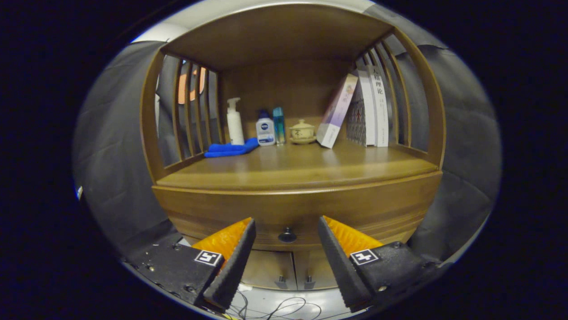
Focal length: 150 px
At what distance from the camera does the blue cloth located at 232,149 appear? Approximately 38.6 centimeters
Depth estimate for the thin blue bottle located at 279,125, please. Approximately 47.3 centimeters
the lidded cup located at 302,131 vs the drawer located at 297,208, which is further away The lidded cup
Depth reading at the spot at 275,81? Approximately 45.1 centimeters
